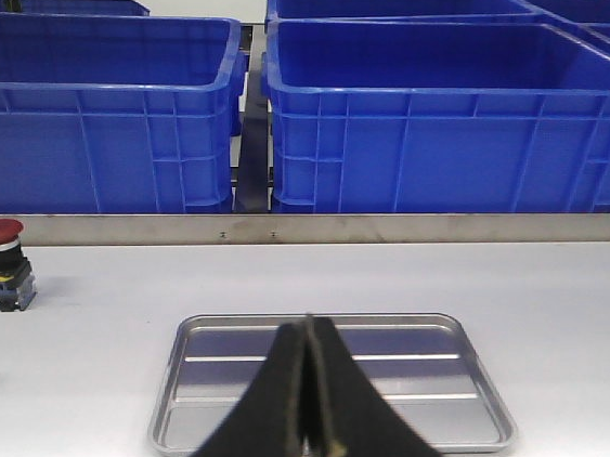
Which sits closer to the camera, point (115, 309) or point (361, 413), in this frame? point (361, 413)
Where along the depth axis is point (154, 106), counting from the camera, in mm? 512
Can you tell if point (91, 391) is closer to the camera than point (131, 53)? Yes
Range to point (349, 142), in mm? 541
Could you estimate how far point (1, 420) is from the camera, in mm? 361
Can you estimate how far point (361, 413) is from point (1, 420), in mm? 367
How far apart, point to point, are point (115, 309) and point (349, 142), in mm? 276
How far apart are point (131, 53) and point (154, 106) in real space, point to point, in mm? 289
